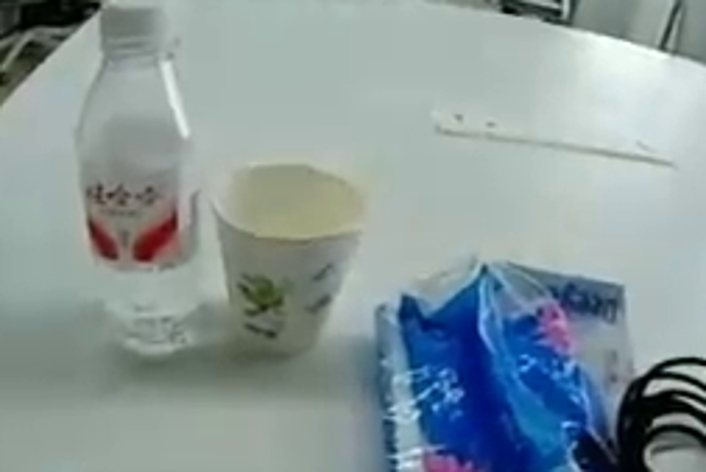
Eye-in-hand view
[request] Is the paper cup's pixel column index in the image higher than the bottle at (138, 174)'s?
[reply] Yes
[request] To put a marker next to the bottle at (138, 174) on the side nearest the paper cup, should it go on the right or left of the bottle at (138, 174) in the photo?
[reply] Right
